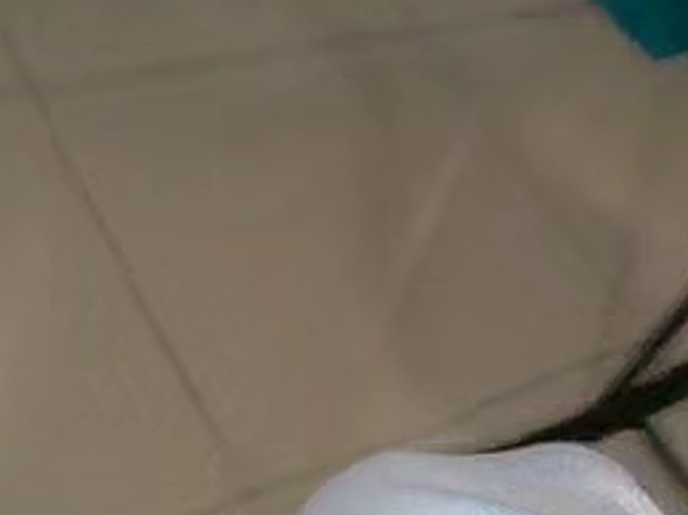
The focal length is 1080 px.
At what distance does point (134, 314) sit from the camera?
1.08 m

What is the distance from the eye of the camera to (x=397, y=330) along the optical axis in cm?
113.9

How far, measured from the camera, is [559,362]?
1168mm

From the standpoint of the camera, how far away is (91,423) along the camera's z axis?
0.99 metres

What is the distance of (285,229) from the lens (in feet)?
3.91

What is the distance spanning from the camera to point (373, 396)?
1080mm

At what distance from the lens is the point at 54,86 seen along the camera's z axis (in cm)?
125.0

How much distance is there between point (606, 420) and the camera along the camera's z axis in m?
1.09
